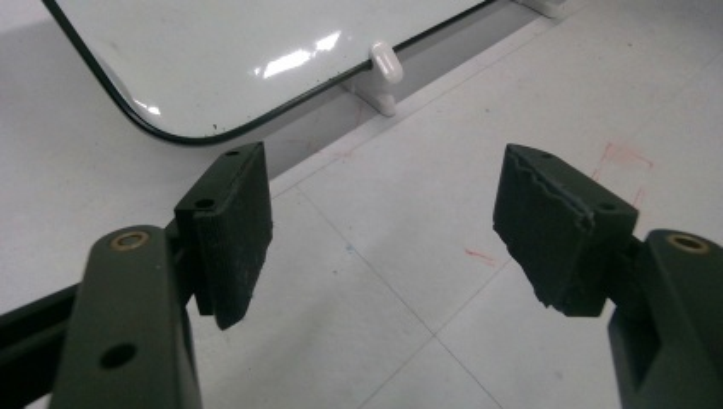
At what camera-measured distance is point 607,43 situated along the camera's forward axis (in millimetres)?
262

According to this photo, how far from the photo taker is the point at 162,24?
141 mm

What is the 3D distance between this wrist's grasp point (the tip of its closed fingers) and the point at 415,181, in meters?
0.081

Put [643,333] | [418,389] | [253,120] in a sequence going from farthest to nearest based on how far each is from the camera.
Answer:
[253,120]
[418,389]
[643,333]

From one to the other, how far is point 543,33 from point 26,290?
1.079 ft

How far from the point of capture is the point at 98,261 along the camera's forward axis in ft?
0.225

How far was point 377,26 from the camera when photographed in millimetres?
187

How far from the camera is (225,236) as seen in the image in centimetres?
7.7

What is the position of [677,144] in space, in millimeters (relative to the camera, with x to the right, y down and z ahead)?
(182, -35, 211)

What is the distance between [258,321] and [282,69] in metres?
0.107

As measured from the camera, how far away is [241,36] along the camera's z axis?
155 mm

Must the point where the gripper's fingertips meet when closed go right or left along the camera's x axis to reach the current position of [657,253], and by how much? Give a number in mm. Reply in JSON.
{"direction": "right", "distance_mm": 50}

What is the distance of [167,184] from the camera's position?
0.176 metres

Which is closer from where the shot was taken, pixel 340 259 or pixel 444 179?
pixel 340 259

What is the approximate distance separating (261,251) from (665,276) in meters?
0.088

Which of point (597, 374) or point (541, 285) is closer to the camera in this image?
point (541, 285)

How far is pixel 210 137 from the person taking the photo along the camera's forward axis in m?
0.150

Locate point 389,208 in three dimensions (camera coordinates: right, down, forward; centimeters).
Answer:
(1.3, 0.2, 17.5)

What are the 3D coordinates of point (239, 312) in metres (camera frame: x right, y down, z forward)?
(-0.028, 0.025, 0.085)

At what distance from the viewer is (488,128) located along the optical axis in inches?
8.20

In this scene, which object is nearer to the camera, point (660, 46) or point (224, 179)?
point (224, 179)

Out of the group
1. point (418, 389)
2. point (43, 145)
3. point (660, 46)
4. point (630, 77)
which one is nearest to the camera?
point (418, 389)

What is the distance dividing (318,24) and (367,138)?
0.198ft

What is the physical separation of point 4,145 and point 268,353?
0.173 meters

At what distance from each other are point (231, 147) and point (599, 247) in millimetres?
170

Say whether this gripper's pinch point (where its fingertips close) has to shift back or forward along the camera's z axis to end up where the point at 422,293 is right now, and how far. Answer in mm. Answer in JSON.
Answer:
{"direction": "forward", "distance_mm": 45}

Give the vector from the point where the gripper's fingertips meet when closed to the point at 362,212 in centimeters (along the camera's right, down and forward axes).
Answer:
(-0.4, 0.8, 6.6)
